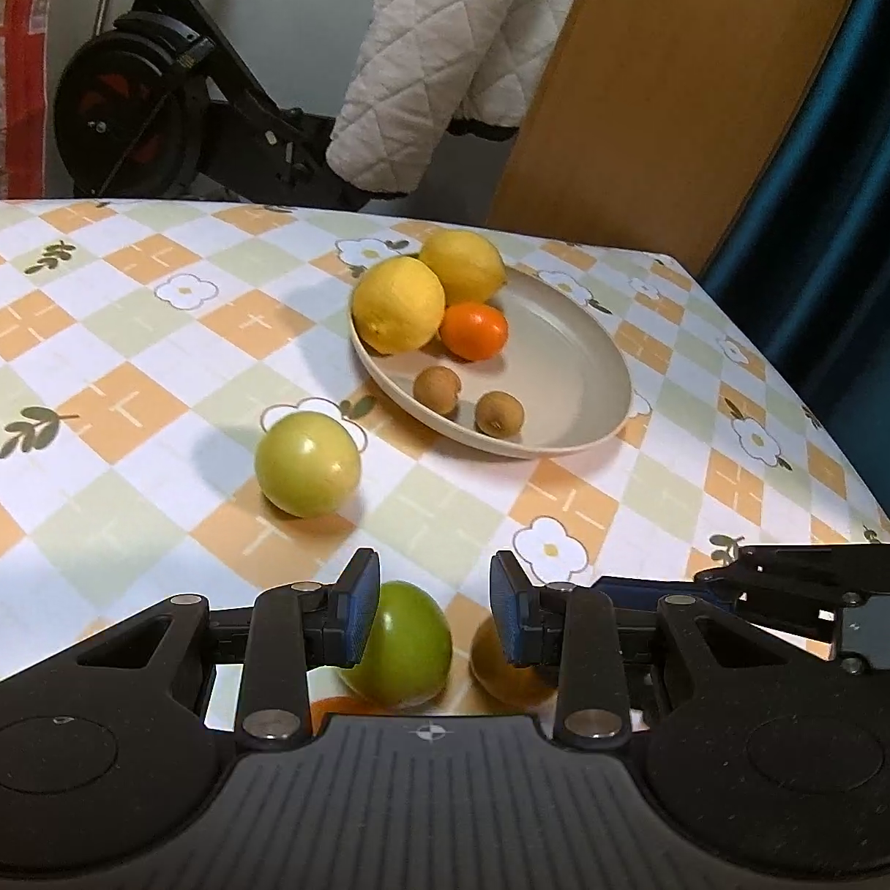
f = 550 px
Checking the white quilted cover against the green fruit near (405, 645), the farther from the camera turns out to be the white quilted cover.
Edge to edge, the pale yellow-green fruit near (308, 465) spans 47 millimeters.
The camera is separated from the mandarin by 337 millimeters.
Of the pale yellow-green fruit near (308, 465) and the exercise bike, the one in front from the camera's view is the pale yellow-green fruit.
